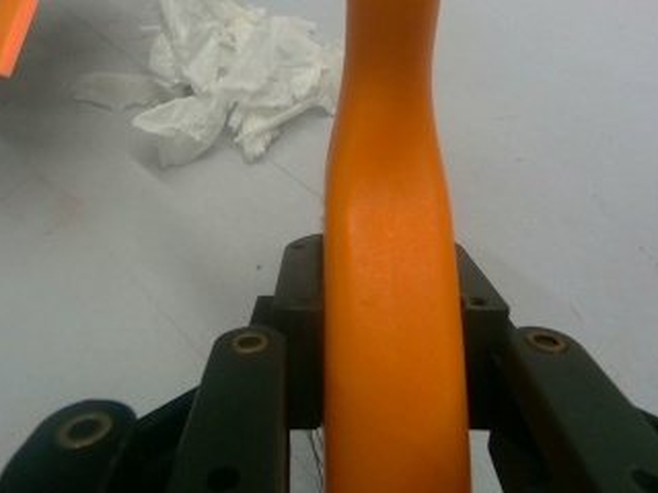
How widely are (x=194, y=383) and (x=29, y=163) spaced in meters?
0.17

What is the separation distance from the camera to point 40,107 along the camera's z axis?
28.0 cm

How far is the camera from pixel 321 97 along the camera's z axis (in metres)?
0.25

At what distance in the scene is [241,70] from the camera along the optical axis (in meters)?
0.24

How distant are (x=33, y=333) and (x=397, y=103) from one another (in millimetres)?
199

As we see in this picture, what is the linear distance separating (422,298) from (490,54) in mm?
247

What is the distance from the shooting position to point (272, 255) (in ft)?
0.70

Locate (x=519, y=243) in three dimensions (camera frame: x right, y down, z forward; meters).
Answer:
(0.087, -0.001, 0.204)

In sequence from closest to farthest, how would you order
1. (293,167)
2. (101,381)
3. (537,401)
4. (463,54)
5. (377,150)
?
(537,401)
(377,150)
(101,381)
(293,167)
(463,54)

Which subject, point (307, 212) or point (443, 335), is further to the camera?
point (307, 212)

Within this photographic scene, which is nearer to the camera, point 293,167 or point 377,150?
point 377,150

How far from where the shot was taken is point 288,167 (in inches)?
9.41

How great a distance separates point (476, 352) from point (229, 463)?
1.86 inches

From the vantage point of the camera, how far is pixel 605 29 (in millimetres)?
273

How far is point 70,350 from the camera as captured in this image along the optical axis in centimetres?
19.7

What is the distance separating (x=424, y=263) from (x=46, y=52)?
0.34m

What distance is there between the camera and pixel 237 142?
0.800 feet

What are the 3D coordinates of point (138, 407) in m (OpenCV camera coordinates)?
(-0.078, 0.066, 0.182)

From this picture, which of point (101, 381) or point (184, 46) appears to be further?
point (184, 46)

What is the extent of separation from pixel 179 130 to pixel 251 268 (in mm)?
83

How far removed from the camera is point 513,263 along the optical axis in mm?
199

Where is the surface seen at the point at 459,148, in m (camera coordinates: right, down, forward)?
(0.069, -0.051, 0.235)

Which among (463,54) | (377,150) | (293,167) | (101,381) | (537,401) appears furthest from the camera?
(463,54)
